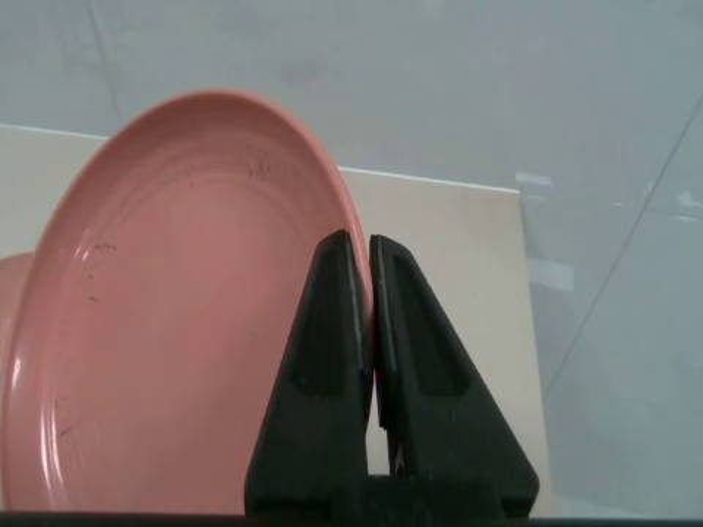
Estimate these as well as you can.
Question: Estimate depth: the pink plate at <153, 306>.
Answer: about 193 millimeters

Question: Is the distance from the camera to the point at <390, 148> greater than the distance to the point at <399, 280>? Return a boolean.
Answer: true

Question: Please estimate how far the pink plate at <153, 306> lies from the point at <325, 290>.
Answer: about 111 millimeters

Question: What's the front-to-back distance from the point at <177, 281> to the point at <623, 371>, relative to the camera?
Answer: about 682 millimeters

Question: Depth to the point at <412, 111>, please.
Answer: about 647 millimeters

